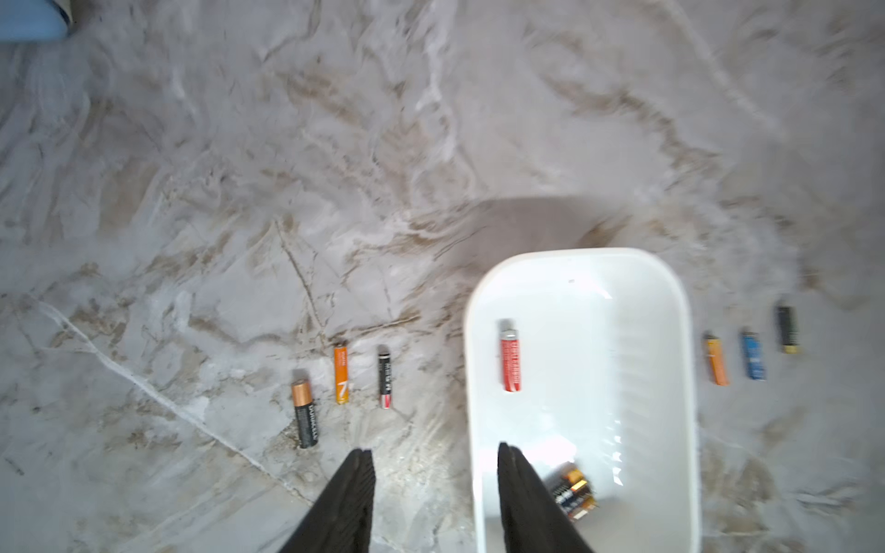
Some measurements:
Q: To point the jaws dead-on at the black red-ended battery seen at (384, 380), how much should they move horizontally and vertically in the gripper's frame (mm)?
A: left: 43, down: 90
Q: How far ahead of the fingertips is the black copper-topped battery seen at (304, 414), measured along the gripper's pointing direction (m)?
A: 0.111
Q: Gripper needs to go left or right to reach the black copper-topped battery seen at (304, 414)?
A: left
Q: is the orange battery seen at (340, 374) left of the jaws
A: Yes
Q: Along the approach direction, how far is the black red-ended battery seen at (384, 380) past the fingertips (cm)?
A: 13.3
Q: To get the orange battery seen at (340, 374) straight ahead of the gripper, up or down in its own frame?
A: down
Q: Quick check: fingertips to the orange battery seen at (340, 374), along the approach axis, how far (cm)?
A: 12.9
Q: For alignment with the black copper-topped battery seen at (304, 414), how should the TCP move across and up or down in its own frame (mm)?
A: left: 103, down: 102
